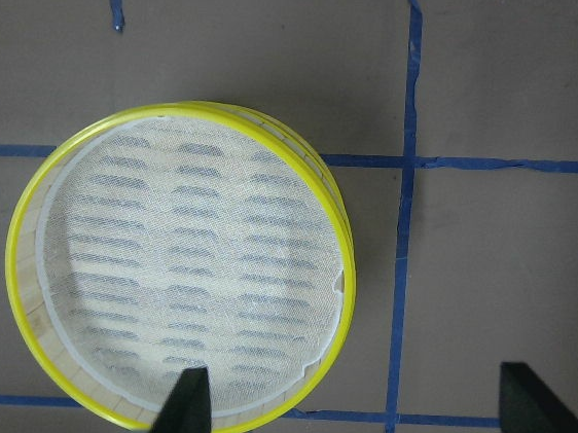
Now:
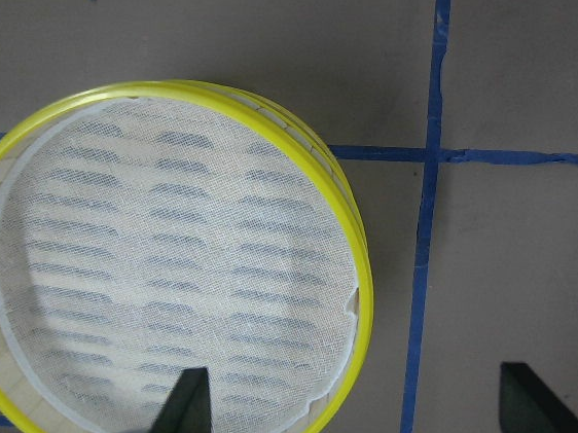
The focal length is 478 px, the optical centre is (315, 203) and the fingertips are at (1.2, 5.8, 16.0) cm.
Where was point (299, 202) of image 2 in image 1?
[295, 200]
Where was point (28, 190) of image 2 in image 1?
[71, 192]
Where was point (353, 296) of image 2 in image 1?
[339, 278]
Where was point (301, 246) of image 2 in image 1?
[297, 237]
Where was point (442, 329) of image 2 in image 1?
[421, 313]
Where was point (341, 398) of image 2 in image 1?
[331, 360]
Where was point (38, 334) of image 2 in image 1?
[76, 314]
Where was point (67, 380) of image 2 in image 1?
[100, 353]
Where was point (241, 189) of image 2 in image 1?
[247, 190]
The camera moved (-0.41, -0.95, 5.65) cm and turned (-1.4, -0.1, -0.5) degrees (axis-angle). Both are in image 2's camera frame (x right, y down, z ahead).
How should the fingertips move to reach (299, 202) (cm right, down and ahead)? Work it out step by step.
Match in image 1: (295, 200)
Lens distortion: small
Corrected for the turn = (295, 200) rotated by (1.4, 0.1, 0.5) degrees = (296, 188)
Shift in y = 188 − 202 = -14 px
Pixels from centre = 188 − 203 = -15 px
Depth = (focal length × move down − pixels from centre × move ahead) / shift = (478 × (-0.95) − (-15) × 5.65) / (-14) = (-454.1 − (-84.75)) / (-14) = -369.35 / (-14) = 26.4 cm
Right of the camera = (x − centre x) × depth / focal length = (299 − 315) × 26.4 / 478 = -0.9 cm
Down from the camera = (y − centre y) × depth / focal length = (202 − 203) × 26.4 / 478 = -0.1 cm
From the fingertips = (right, down, depth) − fingertips = (-0.9, -0.1, 26.4) − (1.2, 5.8, 16.0) = (-2.1, -5.9, 10.4) cm
Would the fingertips close on that exact spot? no
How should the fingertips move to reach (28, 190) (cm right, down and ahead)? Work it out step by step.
Match in image 1: (71, 192)
Lens distortion: small
Corrected for the turn = (71, 192) rotated by (1.4, 0.1, 0.5) degrees = (72, 178)
Shift in x = 72 − 28 = 44 px
Pixels from centre = 72 − 315 = -243 px
Depth = (focal length × move right − pixels from centre × move ahead) / shift = (478 × (-0.41) − (-243) × 5.65) / 44 = (-195.98 − (-1372.95)) / 44 = 1176.97 / 44 = 26.7 cm
Right of the camera = (x − centre x) × depth / focal length = (28 − 315) × 26.7 / 478 = -16.0 cm
Down from the camera = (y − centre y) × depth / focal length = (190 − 203) × 26.7 / 478 = -0.7 cm
From the fingertips = (right, down, depth) − fingertips = (-16.0, -0.7, 26.7) − (1.2, 5.8, 16.0) = (-17.2, -6.5, 10.7) cm
Would the fingertips close on that exact spot? no
